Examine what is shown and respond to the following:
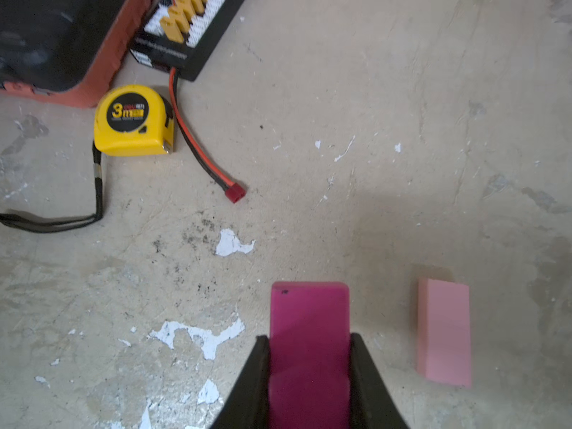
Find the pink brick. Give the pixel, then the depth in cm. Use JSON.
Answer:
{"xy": [444, 331], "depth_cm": 15.3}

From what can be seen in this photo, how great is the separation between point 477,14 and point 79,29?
14.83 inches

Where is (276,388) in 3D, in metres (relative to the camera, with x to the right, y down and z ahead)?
(-0.003, 0.057, 0.085)

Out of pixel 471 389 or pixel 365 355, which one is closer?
pixel 365 355

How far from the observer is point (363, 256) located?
0.18 m

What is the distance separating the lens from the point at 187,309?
0.19 meters

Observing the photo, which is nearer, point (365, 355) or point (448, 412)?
point (365, 355)

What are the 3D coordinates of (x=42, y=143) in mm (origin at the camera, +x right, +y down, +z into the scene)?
(-223, -62, 240)

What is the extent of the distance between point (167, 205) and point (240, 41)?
17.4 cm

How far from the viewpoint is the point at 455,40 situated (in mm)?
234

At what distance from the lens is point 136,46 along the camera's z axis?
0.24 m

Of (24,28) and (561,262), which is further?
(24,28)

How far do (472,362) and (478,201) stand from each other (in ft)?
0.38

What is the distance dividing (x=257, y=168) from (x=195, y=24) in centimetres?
15.3

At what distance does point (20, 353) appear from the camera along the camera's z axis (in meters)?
0.19

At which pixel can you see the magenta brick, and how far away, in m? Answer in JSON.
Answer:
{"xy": [309, 315], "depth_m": 0.088}

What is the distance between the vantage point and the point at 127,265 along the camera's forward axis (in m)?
0.20

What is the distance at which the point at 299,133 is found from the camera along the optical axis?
0.22 m

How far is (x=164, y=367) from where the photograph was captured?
7.05 inches
